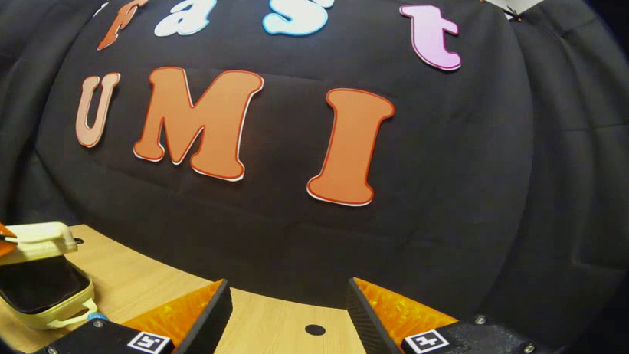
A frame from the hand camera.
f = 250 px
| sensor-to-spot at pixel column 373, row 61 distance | 52 cm |
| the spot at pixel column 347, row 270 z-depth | 59 cm |
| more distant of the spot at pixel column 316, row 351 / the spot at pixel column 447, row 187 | the spot at pixel column 447, row 187 |
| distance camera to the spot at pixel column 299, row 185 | 56 cm |
